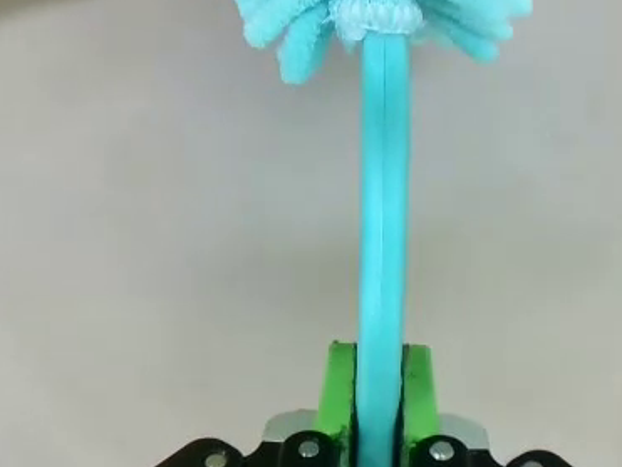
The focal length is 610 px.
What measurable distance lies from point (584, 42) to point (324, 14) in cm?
23.8

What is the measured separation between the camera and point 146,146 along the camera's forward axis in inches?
14.51

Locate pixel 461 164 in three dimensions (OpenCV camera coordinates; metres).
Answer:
(0.085, -0.039, 0.338)

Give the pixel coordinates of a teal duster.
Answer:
(376, 205)

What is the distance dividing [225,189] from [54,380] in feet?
0.64

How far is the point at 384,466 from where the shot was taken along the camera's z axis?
12.8 cm

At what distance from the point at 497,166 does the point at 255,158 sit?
14.0 cm

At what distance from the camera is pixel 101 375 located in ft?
1.31

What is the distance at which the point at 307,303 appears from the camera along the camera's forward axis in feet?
1.20

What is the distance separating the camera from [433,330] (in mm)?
356

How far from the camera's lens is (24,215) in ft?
1.28

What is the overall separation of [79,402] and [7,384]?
6.5 centimetres

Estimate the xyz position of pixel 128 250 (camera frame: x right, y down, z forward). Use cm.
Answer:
(-11.7, 1.1, 38.1)

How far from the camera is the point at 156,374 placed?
39.2 centimetres

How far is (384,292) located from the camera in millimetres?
134

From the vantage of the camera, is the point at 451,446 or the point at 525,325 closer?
the point at 451,446

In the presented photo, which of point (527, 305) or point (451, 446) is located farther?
point (527, 305)

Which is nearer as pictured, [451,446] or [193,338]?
[451,446]
